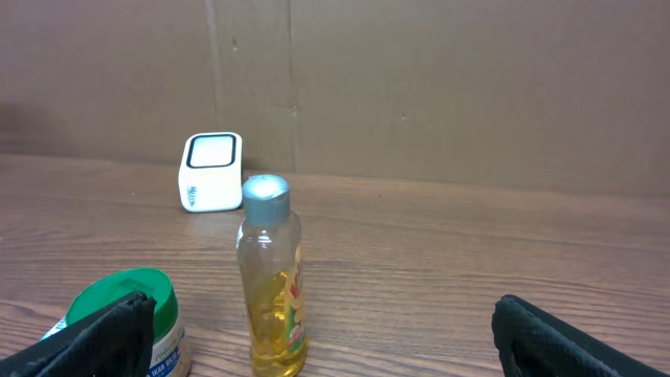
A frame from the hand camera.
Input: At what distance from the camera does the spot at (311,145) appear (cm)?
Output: The camera is 63.1 centimetres from the spot at (311,145).
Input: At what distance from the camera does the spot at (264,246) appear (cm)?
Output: The camera is 22.6 centimetres from the spot at (264,246).
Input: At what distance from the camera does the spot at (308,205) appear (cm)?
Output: The camera is 53.6 centimetres from the spot at (308,205).
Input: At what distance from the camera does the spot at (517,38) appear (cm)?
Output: The camera is 50.5 centimetres from the spot at (517,38).
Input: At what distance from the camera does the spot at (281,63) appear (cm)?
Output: The camera is 58.0 centimetres from the spot at (281,63).
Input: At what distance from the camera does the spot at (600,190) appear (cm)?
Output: The camera is 57.5 centimetres from the spot at (600,190).
